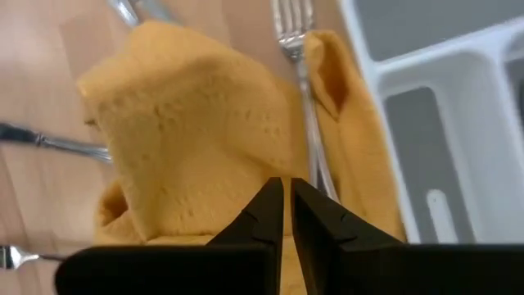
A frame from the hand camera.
Cutting away the image from the top down, is the fork at column 291, row 44 gone before the thin silver utensil at column 17, row 134?
Yes
If this photo were flipped left-to-right, on which side would the thin silver utensil at column 17, row 134 appear, right or left?
Right
If this photo were cut into a left photo and a right photo, which one, left or right, would the thin silver utensil at column 17, row 134 mostly be missing from?
Right
